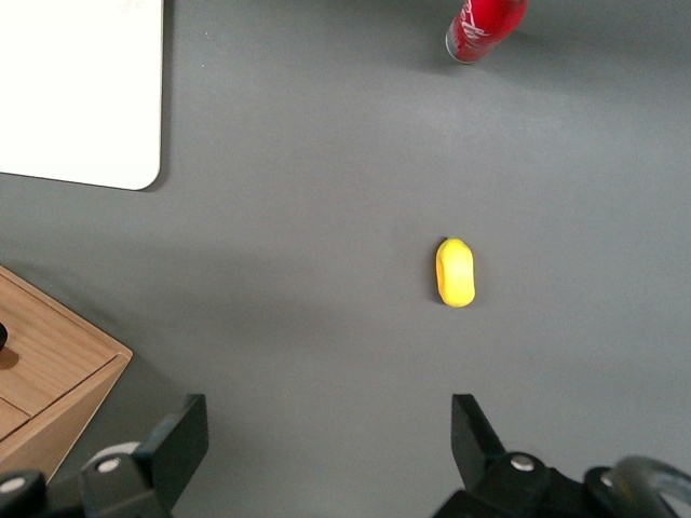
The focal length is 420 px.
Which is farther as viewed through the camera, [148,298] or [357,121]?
[148,298]

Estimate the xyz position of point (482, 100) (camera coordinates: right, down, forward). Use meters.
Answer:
(0.156, -0.188, 0.491)

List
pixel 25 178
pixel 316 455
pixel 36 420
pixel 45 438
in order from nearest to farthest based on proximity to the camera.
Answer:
pixel 36 420 → pixel 45 438 → pixel 25 178 → pixel 316 455

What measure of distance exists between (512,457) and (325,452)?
1.859 ft

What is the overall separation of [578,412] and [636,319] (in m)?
0.152

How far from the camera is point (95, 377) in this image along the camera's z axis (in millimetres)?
504

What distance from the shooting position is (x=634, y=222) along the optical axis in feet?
1.707

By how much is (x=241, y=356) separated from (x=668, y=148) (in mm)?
604

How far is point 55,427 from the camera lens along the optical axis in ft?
1.480

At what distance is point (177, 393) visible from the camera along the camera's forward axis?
0.589 metres

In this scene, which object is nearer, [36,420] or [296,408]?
[36,420]

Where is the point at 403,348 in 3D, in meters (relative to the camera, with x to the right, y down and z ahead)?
(0.072, 0.120, 0.566)

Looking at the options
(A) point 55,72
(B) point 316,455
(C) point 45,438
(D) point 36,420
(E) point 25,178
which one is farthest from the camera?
(B) point 316,455

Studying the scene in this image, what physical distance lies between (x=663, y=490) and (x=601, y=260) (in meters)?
0.483

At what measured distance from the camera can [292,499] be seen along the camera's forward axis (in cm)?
62.7

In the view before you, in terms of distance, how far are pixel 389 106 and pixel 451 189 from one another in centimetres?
12.6

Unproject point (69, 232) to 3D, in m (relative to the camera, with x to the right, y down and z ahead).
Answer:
(-0.366, -0.035, 0.537)

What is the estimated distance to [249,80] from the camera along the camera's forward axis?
49.1cm

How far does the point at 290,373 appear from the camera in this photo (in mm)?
578

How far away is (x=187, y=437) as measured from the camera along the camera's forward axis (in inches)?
4.89

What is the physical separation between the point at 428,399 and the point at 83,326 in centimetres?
48.0

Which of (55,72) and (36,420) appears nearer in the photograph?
(36,420)

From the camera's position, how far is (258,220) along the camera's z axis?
1.736 feet
